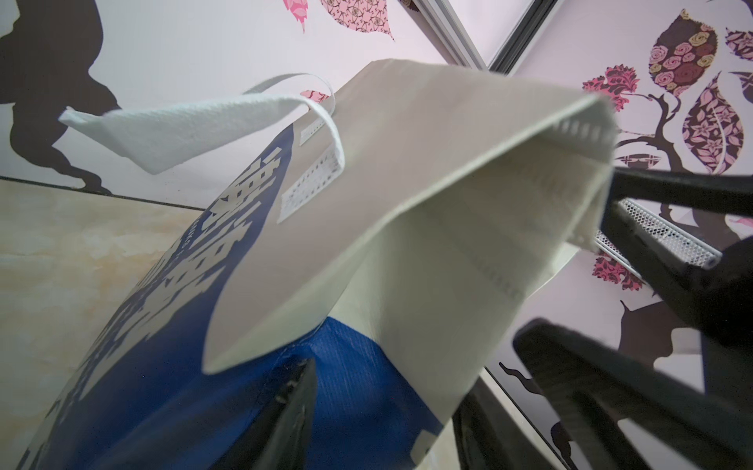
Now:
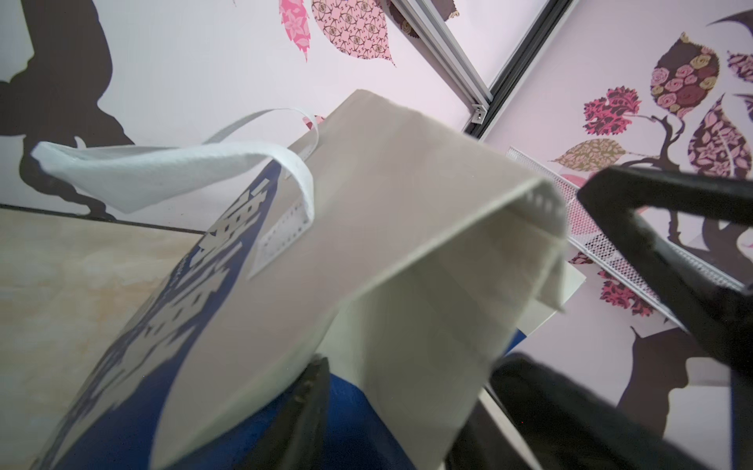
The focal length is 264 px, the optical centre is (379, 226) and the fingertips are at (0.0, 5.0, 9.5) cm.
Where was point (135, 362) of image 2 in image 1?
[161, 304]
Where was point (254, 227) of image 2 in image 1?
[271, 188]
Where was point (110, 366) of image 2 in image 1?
[129, 315]
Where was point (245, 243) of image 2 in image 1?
[264, 201]
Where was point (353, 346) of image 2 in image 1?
[370, 298]
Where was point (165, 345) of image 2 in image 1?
[194, 285]
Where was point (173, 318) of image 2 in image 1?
[195, 267]
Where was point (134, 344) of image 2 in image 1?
[154, 294]
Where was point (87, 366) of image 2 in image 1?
[93, 331]
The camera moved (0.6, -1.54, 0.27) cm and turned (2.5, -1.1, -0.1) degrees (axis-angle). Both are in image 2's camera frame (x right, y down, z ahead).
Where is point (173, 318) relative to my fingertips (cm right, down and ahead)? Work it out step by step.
In image 1: (195, 267)
Lens distortion: small
Corrected for the turn = (195, 267) rotated by (-2.5, 1.1, 0.1) degrees = (201, 278)
Parallax in y = 278 − 318 = -40 px
Pixels from centre = 278 − 226 = 52 px
Depth = (focal length × move down − pixels from centre × move ahead) / parallax = (264 × (-1.54) − 52 × 0.27) / (-40) = (-406.56 − 14.04) / (-40) = -420.6 / (-40) = 10.5 cm
Right of the camera ≈ -8.2 cm
Down from the camera ≈ 3.5 cm
From the fingertips = (right, down, depth) − fingertips = (-8.2, 3.5, 10.5) − (0.0, 5.0, 9.5) = (-8.2, -1.5, 1.0) cm
Is that point where the fingertips would close? no
